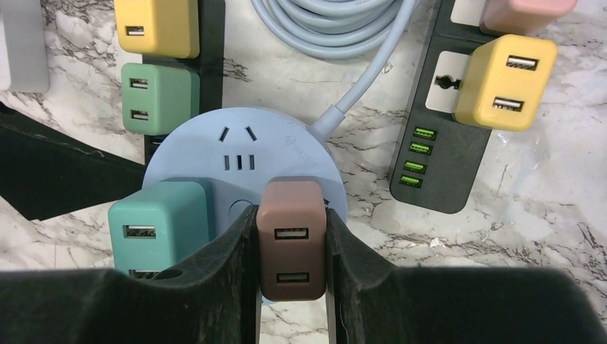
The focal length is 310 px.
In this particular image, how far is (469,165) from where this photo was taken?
189mm

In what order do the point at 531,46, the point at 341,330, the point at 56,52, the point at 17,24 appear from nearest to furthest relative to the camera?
1. the point at 341,330
2. the point at 531,46
3. the point at 17,24
4. the point at 56,52

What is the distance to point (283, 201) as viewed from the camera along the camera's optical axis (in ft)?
0.38

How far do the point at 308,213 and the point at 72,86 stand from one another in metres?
0.28

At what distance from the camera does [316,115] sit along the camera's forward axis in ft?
0.77

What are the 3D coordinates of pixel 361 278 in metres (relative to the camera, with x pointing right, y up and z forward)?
(0.012, -0.023, 0.067)

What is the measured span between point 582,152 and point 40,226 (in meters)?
0.48

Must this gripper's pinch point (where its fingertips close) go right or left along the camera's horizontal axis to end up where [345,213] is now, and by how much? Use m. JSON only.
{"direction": "right", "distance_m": 0.026}

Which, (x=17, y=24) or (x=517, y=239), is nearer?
(x=517, y=239)

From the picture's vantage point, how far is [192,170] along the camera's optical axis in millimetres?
157

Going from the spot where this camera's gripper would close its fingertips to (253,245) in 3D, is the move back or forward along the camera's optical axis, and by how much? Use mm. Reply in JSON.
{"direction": "back", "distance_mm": 32}

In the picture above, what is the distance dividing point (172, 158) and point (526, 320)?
0.511 feet

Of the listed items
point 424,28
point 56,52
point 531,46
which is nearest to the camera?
point 531,46

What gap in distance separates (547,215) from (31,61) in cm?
42.7

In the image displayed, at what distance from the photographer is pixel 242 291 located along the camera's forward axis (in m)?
0.10

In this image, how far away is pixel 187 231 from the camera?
12.7 cm

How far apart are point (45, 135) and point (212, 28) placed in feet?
0.41

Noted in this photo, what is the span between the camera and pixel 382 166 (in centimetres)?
23.2

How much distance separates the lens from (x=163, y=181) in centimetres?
14.1

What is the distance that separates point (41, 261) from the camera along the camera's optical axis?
1.092 feet

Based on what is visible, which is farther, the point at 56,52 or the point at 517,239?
the point at 56,52

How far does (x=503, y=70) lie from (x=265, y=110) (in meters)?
0.11

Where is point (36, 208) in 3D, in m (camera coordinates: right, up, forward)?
(-0.147, -0.019, 0.168)

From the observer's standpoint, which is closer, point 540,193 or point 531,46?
point 531,46

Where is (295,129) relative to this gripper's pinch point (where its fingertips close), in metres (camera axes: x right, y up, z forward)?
(0.000, 0.041, 0.003)

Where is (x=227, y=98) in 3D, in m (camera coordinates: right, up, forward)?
(-0.062, 0.060, 0.247)

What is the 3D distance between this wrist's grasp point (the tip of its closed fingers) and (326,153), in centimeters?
3.3
